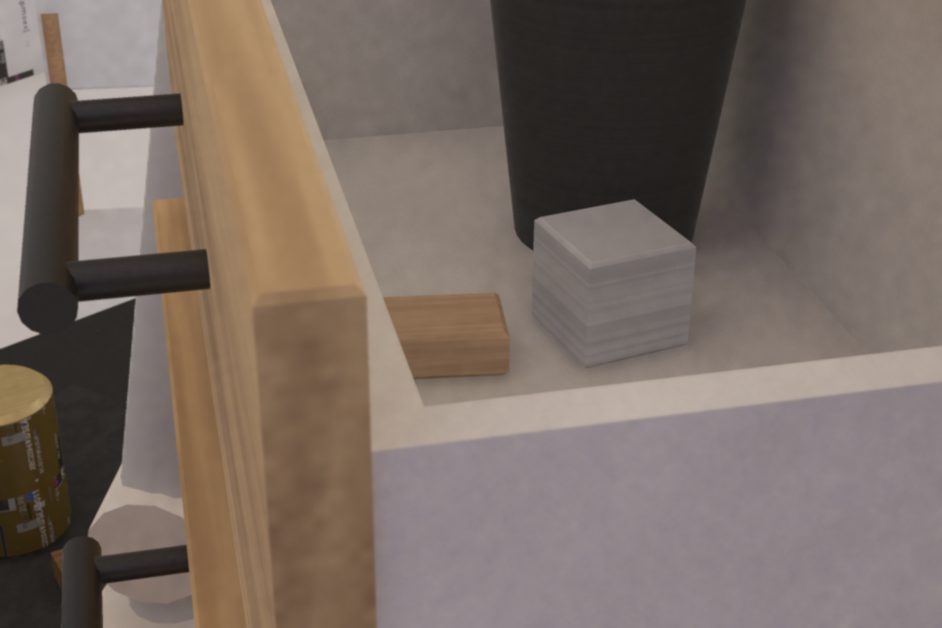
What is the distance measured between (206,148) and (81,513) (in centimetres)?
83.4

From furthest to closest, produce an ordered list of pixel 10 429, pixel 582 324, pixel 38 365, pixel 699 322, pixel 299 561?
pixel 38 365, pixel 10 429, pixel 699 322, pixel 582 324, pixel 299 561

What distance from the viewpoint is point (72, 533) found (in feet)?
3.270

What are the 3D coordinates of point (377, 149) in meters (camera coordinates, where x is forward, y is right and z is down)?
(0.487, -0.031, -0.054)

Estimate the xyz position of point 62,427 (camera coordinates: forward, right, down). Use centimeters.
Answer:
(111.0, -30.8, 8.6)

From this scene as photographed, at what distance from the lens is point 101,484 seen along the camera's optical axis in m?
1.046

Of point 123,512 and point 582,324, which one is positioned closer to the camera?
point 582,324

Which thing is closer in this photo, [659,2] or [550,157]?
[659,2]

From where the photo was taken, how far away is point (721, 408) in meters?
0.176

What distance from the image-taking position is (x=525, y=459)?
17.3cm

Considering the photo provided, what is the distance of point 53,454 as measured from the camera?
0.961 meters

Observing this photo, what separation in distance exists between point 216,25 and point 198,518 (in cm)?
14.8

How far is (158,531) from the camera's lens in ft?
2.684

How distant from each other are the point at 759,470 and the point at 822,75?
223 millimetres

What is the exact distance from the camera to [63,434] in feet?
3.614

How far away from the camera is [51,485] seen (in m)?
0.966

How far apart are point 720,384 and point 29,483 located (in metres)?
0.836
